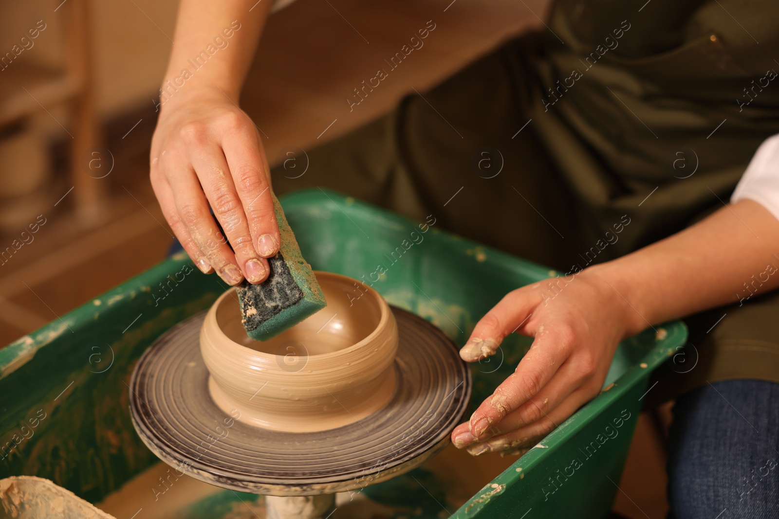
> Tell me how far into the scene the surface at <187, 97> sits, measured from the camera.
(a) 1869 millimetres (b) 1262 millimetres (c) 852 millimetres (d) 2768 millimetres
(c) 852 millimetres
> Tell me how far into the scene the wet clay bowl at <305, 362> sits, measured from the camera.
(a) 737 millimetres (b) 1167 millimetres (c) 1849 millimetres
(a) 737 millimetres
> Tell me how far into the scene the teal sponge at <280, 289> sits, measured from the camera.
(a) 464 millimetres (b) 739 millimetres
(b) 739 millimetres
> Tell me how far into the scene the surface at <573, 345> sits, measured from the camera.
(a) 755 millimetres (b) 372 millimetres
(a) 755 millimetres
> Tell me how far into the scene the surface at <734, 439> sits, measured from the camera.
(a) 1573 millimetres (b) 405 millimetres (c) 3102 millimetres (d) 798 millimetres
(d) 798 millimetres
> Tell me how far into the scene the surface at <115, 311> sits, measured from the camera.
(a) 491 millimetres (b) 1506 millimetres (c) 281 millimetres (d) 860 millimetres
(d) 860 millimetres
